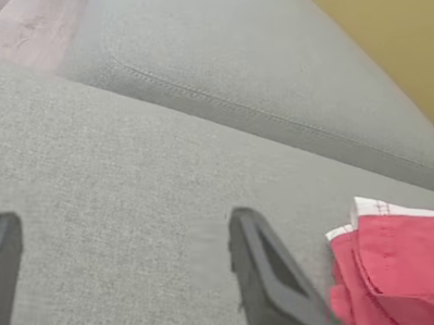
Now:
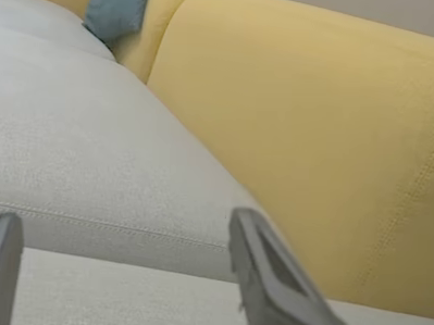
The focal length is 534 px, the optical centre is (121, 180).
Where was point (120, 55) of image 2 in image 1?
out of view
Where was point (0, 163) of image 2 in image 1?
[179, 49]
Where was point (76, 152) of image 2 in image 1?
[249, 47]
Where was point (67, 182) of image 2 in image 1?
[241, 72]
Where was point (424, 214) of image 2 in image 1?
out of view
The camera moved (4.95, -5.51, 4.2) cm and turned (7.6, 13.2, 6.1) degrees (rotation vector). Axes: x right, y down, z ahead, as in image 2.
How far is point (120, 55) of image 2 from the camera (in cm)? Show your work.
Match in image 1: out of view, so can't triangulate
Depth by eye: about 195.8 cm
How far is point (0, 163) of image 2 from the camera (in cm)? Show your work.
Match in image 1: (179, 49)
Lens distortion: small
Corrected for the turn = (179, 49) rotated by (-7.6, -13.2, -6.1) degrees = (45, 123)
Parallax in x = 45 - 0 = 45 px
Pixels from centre = 45 - 121 = -76 px
Depth = (focal length * move right - pixels from centre * move ahead) / parallax = (534 * 4.95 - (-76) * 4.2) / 45 = (2643.3 - (-319.2)) / 45 = 2962.5 / 45 = 65.8 cm
